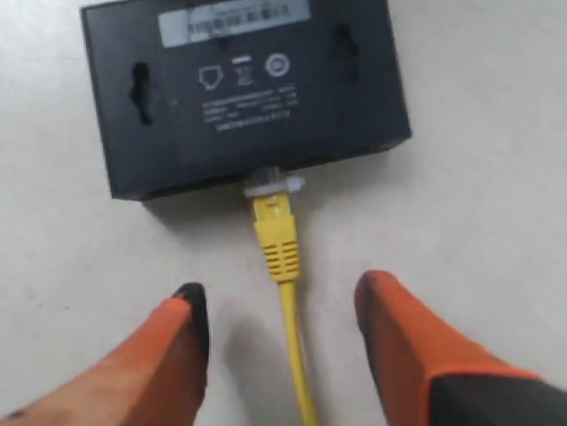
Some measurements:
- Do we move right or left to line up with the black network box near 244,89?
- I'd say left.
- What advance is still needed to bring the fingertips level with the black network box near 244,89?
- Still 1.5 cm.
